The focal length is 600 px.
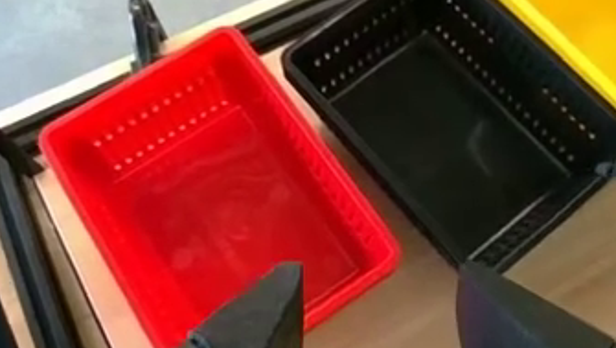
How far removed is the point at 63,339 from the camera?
1.182 feet

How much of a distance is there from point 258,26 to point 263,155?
0.396 ft

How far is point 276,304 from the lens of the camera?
0.279 feet

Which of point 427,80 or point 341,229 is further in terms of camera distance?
point 427,80

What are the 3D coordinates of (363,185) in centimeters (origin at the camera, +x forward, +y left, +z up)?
(36.5, -3.4, -0.7)

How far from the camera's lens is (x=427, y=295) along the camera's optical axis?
367 millimetres

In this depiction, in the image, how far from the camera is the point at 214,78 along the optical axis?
1.122 ft

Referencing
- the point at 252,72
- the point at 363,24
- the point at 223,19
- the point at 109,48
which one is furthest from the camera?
the point at 109,48

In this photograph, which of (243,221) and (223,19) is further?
(223,19)

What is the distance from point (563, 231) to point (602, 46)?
0.122m

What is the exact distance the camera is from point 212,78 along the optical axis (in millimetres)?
341

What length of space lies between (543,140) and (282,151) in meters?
0.159

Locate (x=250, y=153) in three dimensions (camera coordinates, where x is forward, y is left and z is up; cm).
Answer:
(36.4, 3.4, 1.2)

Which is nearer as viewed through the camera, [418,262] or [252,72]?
[252,72]

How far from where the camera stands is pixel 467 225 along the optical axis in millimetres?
358

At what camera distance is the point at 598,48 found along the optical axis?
0.376 metres

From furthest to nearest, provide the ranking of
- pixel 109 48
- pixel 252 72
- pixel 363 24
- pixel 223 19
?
1. pixel 109 48
2. pixel 223 19
3. pixel 363 24
4. pixel 252 72

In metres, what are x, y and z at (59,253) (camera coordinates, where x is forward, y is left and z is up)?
(0.391, 0.160, -0.051)

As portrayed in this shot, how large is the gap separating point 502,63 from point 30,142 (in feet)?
1.028

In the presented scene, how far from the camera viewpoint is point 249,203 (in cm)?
35.5

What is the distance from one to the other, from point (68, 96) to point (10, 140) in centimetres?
6.2

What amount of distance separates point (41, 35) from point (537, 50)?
1447 millimetres

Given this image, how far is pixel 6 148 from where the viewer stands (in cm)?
38.3
